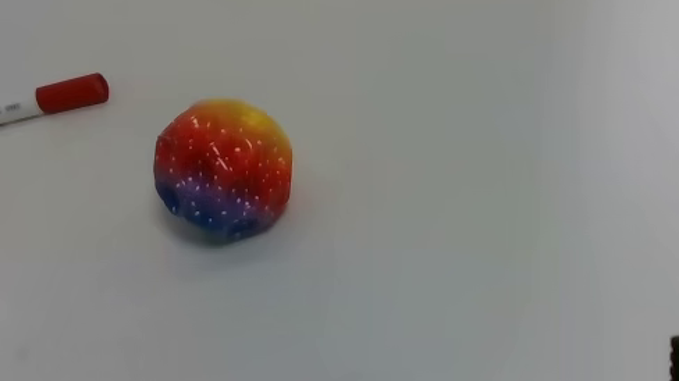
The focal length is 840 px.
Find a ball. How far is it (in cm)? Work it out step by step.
Pixel: (224, 168)
Endpoints: (222, 99), (222, 239)
Size in the image = 239 - 99 = 140 px
Physical size: about 6.8 cm
Distance = focal length * physical size / size in the image = 840 * 6.8 / 140 = 40.8 cm
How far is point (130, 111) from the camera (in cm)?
49.9
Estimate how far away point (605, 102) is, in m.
0.455
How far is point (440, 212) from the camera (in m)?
0.424
